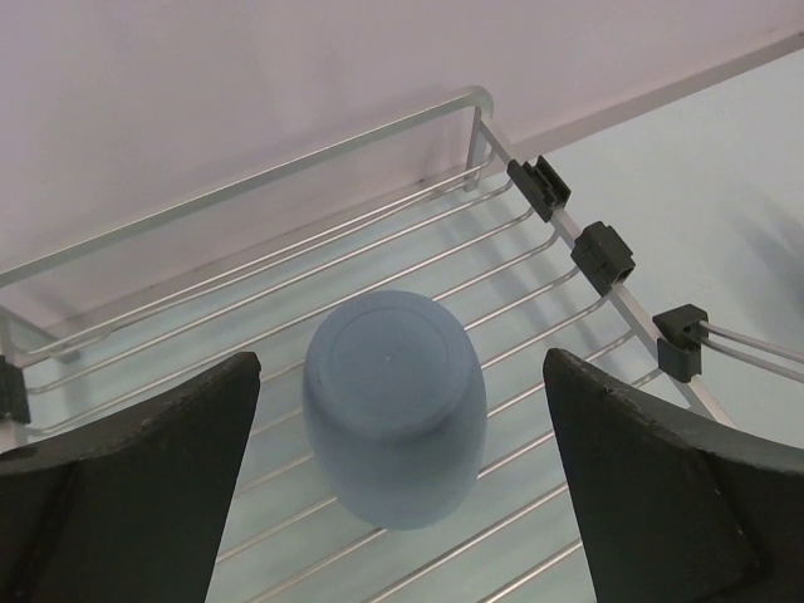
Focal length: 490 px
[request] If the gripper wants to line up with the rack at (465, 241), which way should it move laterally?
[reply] Right.
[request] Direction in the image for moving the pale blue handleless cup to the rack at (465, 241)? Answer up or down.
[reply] Up.
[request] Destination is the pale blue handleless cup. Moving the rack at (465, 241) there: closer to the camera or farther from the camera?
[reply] Closer.
